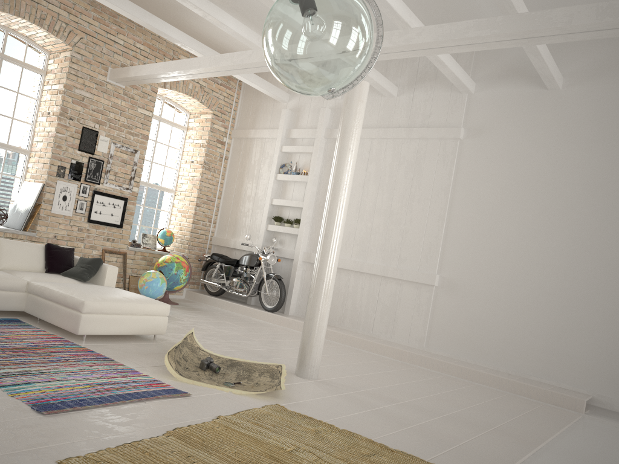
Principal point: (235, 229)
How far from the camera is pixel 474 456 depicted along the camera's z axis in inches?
154

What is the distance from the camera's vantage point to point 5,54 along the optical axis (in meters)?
8.17

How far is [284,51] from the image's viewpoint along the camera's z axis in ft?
7.49

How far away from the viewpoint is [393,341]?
27.3 ft

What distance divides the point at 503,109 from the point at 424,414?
5005mm

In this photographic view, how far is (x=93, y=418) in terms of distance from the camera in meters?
3.27

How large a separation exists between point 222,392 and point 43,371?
140 centimetres

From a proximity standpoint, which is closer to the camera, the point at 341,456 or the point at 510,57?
the point at 341,456

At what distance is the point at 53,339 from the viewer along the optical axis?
201 inches

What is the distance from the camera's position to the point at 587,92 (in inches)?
281

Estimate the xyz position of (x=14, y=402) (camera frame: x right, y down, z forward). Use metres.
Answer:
(-1.35, 1.06, 3.31)

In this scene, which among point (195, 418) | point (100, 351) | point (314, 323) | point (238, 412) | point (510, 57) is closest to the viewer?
point (195, 418)

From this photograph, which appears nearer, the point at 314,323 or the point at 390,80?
the point at 314,323

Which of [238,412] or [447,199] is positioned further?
[447,199]

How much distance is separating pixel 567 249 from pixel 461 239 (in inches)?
53.3

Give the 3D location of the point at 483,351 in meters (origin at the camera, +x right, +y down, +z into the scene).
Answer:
(3.46, 1.70, 7.51)

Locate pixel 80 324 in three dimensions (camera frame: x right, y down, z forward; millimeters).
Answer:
(-1487, 920, 5186)

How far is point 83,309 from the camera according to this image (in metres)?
5.19

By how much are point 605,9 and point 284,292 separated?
6.00 metres

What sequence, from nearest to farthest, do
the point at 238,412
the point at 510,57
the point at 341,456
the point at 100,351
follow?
the point at 341,456
the point at 238,412
the point at 100,351
the point at 510,57

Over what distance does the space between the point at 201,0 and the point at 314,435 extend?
215 inches

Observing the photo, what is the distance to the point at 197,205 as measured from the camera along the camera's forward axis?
10.6 m

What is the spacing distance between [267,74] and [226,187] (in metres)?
2.42
